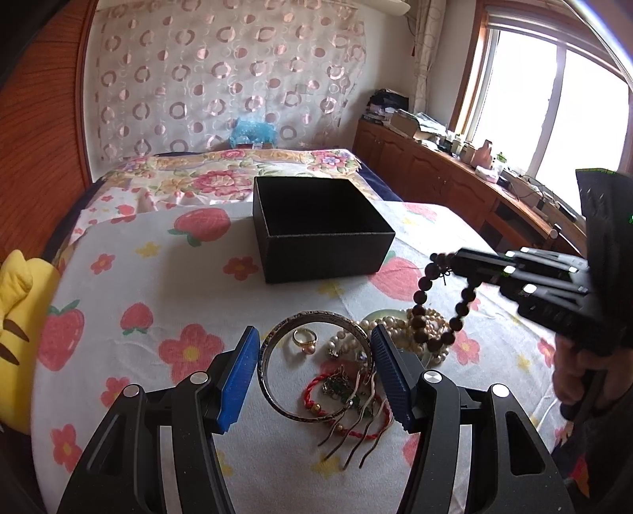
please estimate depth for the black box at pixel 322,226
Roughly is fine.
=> I'd say 13 inches.
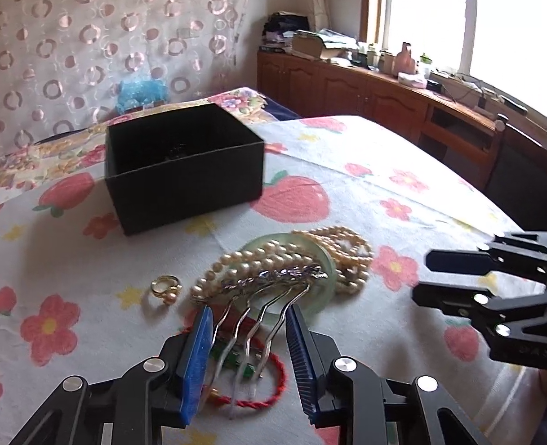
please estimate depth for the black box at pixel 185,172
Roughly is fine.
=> I'd say 8 inches.
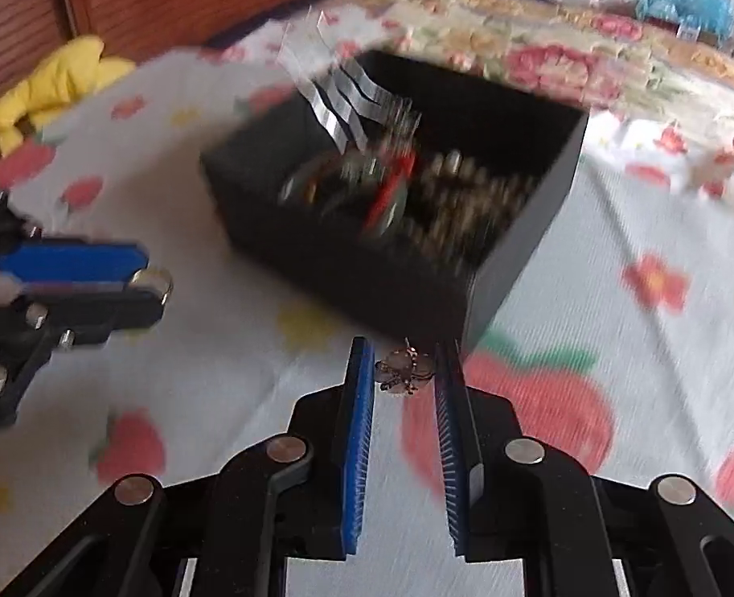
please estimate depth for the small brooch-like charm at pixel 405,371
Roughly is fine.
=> I'd say 5 inches.
